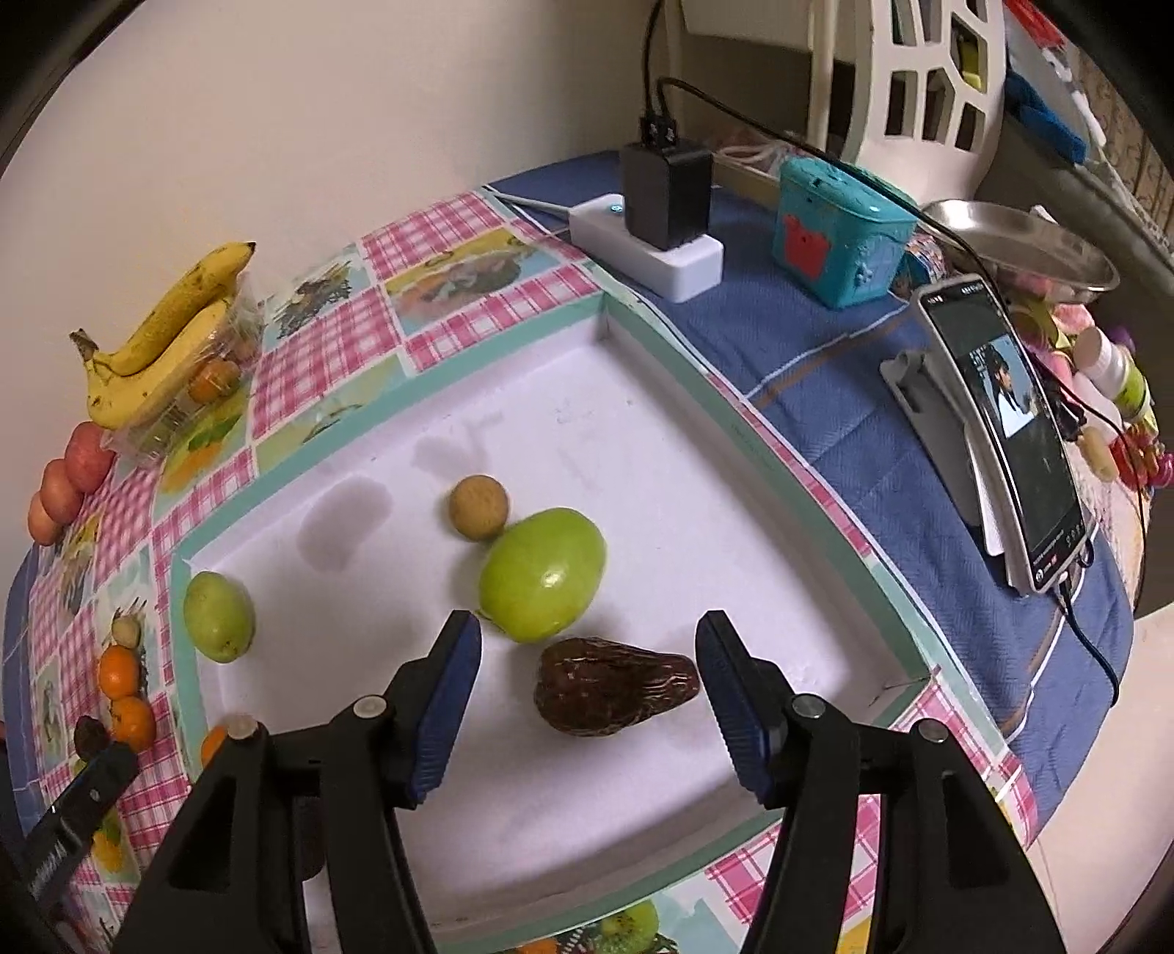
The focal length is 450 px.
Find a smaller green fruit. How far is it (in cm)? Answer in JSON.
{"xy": [219, 617], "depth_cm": 15.5}
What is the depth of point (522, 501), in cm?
19.8
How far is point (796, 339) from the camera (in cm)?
22.8
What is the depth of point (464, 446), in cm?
21.7
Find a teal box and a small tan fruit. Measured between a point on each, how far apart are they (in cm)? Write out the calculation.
Teal box: at (844, 228), depth ≈ 19.6 cm
Small tan fruit: at (479, 507), depth ≈ 17.6 cm
Offset across the image ≈ 25.6 cm
Depth offset = 19.6 − 17.6 = 2.0 cm
Straight-line distance = √(offset across the image² + depth offset²) = √(25.6² + 2.0²) = 25.7 cm
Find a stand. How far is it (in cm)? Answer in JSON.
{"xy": [944, 443], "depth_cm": 18.2}
